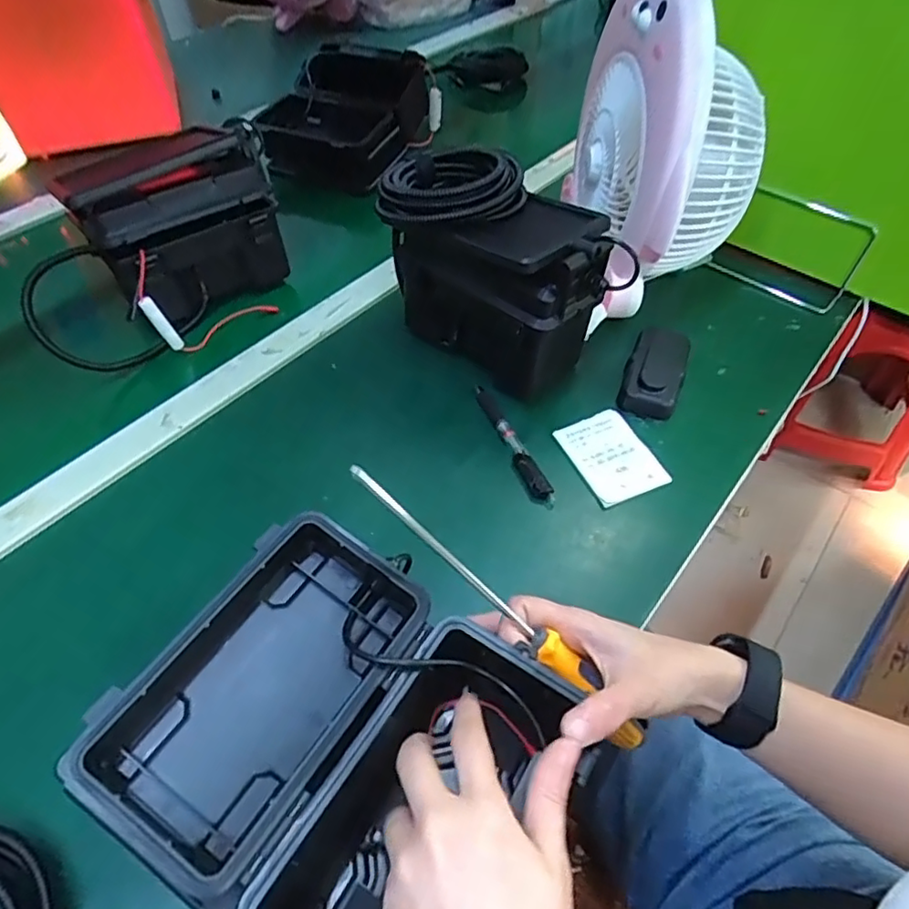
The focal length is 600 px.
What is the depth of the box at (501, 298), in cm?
54.8
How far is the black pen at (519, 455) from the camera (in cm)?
52.5
